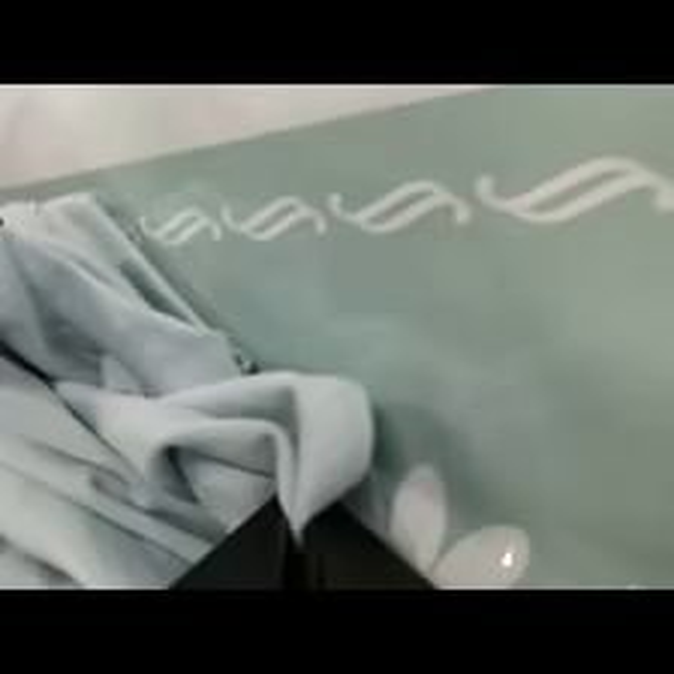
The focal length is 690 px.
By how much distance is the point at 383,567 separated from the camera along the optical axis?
14.0cm
